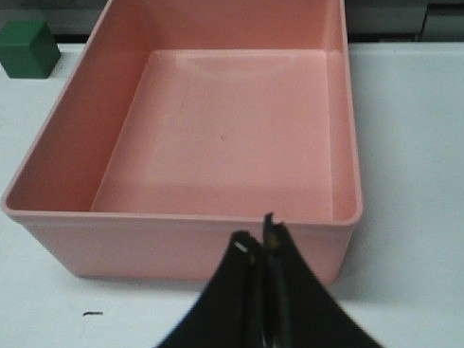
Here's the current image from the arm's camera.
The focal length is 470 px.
Down or up in the picture: which way must the pink plastic bin at pixel <200, 119> go to end up at the green cube at pixel <26, 51>?
Answer: up
Is the green cube at pixel <26, 51> less wide than 14 centimeters?
Answer: yep
Across the image, toward the green cube at pixel <26, 51>, which way does the pink plastic bin at pixel <200, 119> need to go? Left or right?
Answer: left
